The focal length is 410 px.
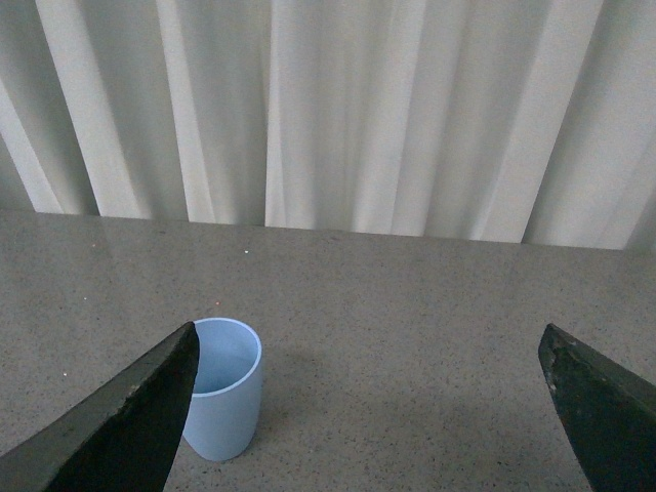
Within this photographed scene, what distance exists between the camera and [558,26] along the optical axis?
0.485 meters

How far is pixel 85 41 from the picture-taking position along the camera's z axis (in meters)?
0.534

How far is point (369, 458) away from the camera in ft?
1.135

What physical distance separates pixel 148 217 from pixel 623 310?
0.745 meters

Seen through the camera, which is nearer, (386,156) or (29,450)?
(29,450)

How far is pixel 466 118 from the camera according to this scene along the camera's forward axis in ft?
1.935

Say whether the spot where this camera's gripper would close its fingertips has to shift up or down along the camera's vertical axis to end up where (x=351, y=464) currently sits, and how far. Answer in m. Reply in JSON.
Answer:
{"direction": "down", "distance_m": 0.157}

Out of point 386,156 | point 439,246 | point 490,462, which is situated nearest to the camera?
point 490,462

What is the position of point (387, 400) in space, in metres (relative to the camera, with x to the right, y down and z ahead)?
(0.059, 0.145, 0.400)

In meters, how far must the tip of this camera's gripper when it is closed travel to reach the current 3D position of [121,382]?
0.054

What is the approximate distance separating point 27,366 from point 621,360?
644mm

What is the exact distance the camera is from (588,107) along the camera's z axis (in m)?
0.557

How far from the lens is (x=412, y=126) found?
58.9 cm

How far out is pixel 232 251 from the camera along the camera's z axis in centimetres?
64.2

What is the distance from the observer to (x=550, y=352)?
0.095m

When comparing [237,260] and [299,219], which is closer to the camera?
[237,260]

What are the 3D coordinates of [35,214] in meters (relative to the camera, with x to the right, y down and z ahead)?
(-0.540, -0.069, 0.748)

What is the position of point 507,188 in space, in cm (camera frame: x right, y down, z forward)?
(27.4, -9.7, 61.9)

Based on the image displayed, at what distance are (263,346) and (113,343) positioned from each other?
0.170m

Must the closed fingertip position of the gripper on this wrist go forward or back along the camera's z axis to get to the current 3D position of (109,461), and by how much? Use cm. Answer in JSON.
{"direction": "back", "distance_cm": 3.6}

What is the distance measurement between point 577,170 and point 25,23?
0.815m

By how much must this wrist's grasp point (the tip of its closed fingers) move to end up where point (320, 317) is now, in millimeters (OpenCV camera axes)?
(-18, 59, 405)

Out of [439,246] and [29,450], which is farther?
[439,246]

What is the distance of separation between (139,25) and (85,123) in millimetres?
171

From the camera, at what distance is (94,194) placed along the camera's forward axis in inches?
27.51

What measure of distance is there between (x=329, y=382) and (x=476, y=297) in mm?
248

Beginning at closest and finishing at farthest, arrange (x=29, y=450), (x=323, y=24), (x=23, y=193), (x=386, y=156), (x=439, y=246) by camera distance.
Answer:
(x=29, y=450) → (x=323, y=24) → (x=386, y=156) → (x=439, y=246) → (x=23, y=193)
